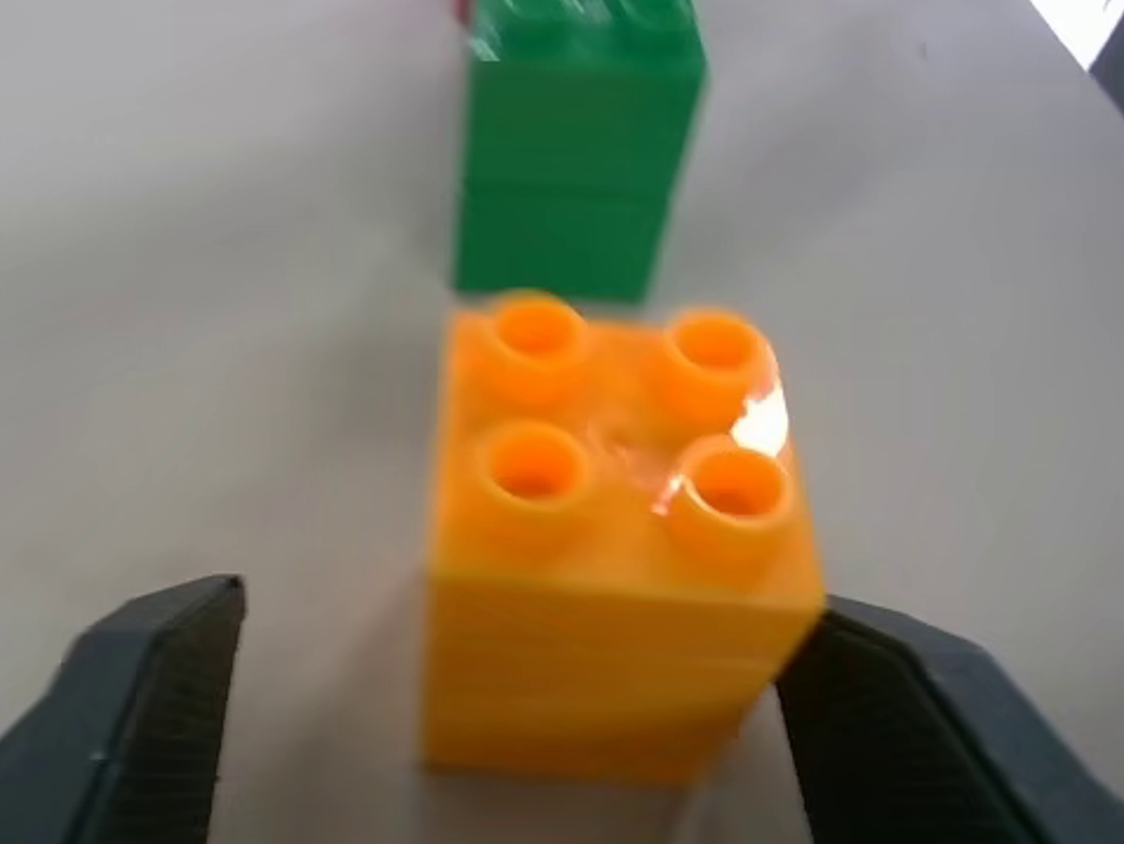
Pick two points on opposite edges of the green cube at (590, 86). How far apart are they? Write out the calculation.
Actual size ≈ 3.2 cm
Edges: (468, 80), (700, 92)
Size in pixels = √((700 − 468)² + (92 − 80)²) = 232 px
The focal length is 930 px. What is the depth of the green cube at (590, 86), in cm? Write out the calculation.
Depth = focal length × actual size ÷ size in pixels = 930 × 3.2 ÷ 232 = 12.8 cm
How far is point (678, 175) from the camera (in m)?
0.14
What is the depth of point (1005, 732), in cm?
6.7
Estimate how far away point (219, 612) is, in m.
0.10
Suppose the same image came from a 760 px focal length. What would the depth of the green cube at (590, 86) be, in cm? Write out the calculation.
Depth = focal length × actual size ÷ size in pixels = 760 × 3.2 ÷ 232 = 10.5 cm
